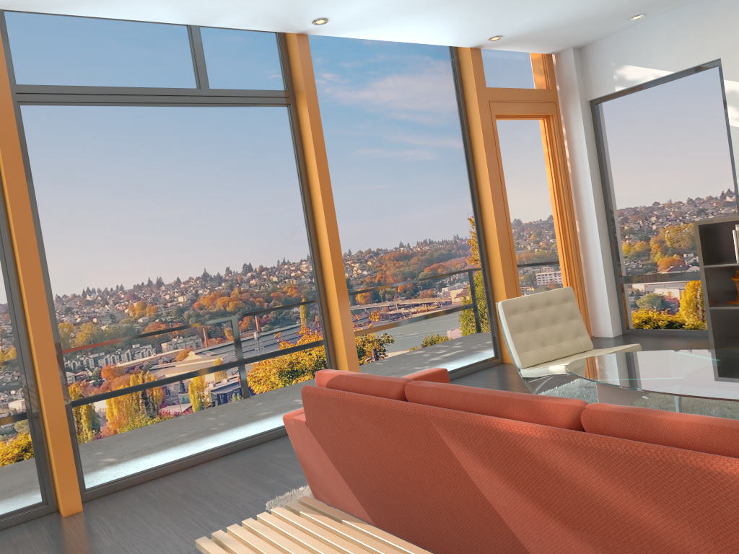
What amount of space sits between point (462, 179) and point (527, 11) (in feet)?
5.42

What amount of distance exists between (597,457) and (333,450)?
1394 mm

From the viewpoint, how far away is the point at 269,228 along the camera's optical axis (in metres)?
5.10

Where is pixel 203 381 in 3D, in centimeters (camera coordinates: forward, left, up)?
(472, 123, -81)

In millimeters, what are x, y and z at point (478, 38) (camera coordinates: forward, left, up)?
(6007, -1019, 2186)

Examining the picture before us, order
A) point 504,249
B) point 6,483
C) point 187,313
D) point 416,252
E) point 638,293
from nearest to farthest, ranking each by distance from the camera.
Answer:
point 6,483 < point 187,313 < point 416,252 < point 504,249 < point 638,293

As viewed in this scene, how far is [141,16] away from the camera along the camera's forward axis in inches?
171

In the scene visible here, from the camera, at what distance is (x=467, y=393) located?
82.0 inches

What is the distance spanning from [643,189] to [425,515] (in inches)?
210

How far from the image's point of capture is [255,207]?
5.04m

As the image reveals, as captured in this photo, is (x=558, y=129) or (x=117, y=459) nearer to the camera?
(x=117, y=459)

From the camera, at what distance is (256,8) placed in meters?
4.50

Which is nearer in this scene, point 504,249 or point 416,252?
point 416,252

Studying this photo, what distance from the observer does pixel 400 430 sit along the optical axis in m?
2.27

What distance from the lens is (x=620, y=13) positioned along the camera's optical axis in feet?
19.4

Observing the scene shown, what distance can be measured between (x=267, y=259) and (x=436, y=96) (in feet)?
8.06

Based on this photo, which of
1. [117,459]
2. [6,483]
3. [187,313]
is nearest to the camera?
[6,483]

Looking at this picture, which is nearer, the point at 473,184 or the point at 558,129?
the point at 473,184

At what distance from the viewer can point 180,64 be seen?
187 inches

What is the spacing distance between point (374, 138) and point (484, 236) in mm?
1556

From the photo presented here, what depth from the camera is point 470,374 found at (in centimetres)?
619

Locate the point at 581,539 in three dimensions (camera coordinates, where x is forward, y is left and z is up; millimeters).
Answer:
(1740, -576, -730)

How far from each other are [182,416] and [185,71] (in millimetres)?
2550
